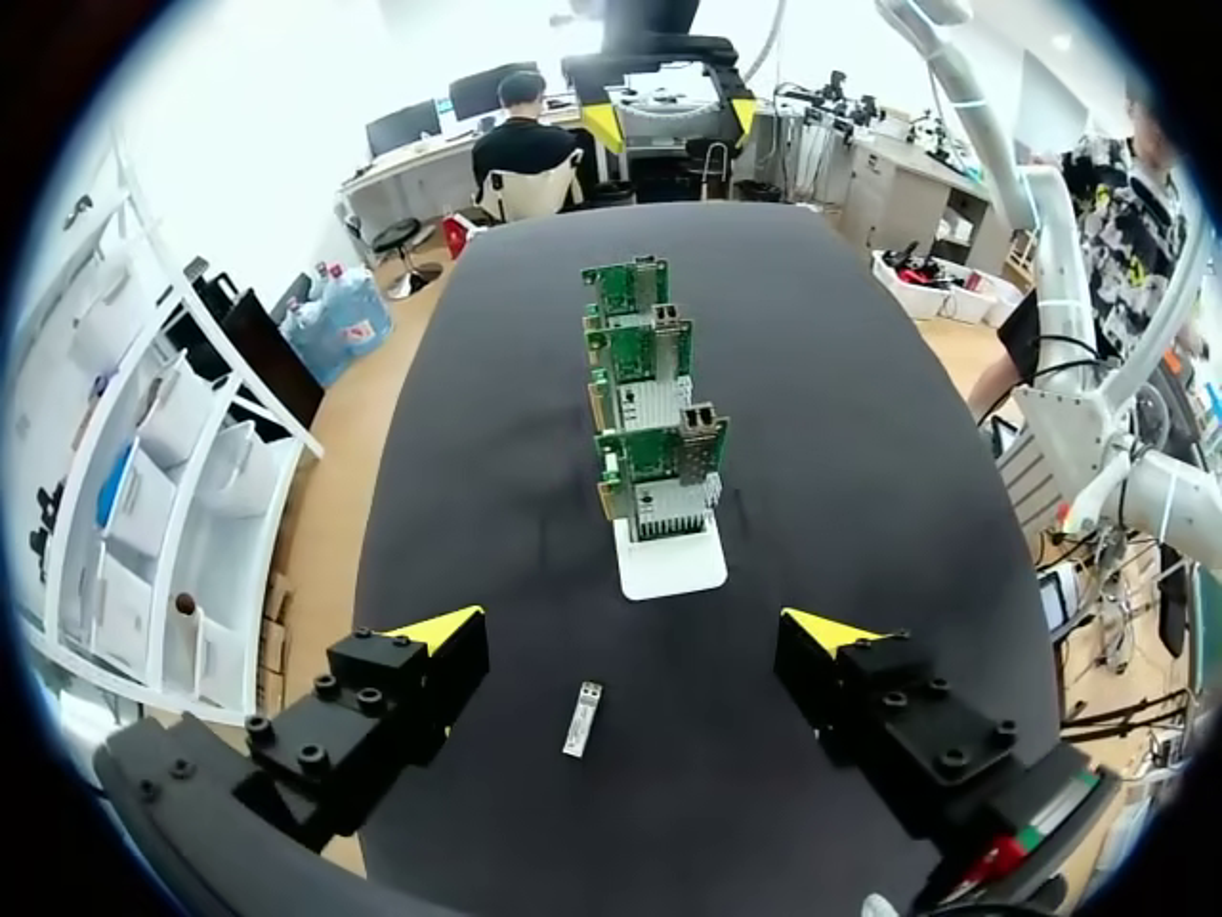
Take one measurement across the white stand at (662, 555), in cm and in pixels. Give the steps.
True size ≈ 8.1 cm
Edges: (617, 562), (721, 547)
Size in the image = sqrt((721 - 617)^2 + (562 - 547)^2) = 105 px
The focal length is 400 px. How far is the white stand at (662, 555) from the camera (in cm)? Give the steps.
Depth = focal length * true size / size in the image = 400 * 8.1 / 105 = 30.9 cm
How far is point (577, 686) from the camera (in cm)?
25.7
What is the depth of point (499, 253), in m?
0.582
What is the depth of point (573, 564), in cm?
30.8
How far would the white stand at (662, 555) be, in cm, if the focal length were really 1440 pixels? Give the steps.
Depth = focal length * true size / size in the image = 1440 * 8.1 / 105 = 111.1 cm
